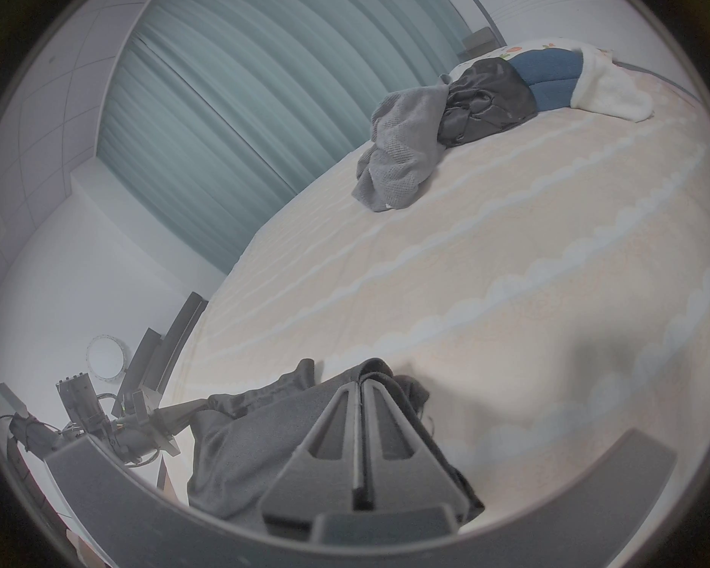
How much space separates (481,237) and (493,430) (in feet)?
0.425

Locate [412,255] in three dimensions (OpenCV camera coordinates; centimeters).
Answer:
(5.3, -2.6, 17.4)

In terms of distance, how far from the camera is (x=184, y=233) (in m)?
1.829

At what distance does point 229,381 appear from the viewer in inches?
10.35

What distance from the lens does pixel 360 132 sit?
112.5 centimetres

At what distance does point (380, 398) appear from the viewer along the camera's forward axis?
75mm

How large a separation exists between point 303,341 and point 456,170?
0.275m

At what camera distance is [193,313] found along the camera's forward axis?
6.140 feet

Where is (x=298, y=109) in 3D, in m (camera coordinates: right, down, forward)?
(-0.382, -1.169, 1.017)

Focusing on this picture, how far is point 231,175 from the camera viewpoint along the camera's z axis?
4.503 feet

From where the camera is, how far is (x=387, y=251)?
0.201 m

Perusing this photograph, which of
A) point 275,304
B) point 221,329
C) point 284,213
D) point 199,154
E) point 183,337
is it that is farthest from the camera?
point 183,337

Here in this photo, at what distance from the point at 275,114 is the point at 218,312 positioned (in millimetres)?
1344

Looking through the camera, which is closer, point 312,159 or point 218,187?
point 312,159

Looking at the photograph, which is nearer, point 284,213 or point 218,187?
point 284,213

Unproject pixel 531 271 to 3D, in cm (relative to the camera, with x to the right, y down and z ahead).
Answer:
(10.9, -0.7, 9.6)

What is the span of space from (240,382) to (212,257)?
8.138ft

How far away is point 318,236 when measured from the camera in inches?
14.38

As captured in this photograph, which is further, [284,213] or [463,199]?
[284,213]

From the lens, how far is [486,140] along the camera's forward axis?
0.212 metres

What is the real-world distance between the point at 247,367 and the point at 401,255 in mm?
253

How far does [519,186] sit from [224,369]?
482 millimetres

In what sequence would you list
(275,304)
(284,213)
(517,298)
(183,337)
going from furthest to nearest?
(183,337) > (284,213) > (275,304) > (517,298)
